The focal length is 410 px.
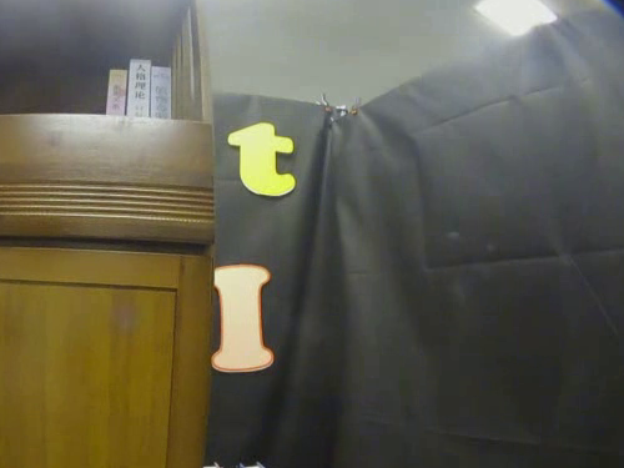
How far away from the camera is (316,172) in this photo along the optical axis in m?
1.206

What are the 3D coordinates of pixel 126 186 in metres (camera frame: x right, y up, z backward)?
(-0.159, 0.052, -0.327)

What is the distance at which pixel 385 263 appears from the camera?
36.25 inches

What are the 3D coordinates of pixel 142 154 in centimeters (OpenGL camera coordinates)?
(-14.9, 9.0, -34.5)

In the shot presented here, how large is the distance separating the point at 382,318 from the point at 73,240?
70.6cm

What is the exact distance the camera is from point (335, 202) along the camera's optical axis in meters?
1.126

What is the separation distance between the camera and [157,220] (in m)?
0.330

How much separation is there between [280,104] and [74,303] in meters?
1.109

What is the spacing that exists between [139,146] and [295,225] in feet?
2.584

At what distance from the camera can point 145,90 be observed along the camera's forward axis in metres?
0.602

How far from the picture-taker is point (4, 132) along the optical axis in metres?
0.287

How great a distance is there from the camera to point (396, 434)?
0.717m

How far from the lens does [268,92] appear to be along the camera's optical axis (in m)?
1.257

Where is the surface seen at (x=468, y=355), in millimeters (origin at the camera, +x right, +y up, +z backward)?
(311, -222, -682)

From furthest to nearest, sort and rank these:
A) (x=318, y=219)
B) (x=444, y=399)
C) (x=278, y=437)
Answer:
(x=318, y=219) → (x=278, y=437) → (x=444, y=399)

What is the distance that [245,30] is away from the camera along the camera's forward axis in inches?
51.63

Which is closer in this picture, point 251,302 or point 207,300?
point 207,300

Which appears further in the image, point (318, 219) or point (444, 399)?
point (318, 219)

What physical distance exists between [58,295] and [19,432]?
0.486 feet

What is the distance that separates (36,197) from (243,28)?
4.333 ft

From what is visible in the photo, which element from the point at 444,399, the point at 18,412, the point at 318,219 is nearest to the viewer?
the point at 18,412

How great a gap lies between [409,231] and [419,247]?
5.5 centimetres

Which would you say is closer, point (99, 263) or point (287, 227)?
point (99, 263)
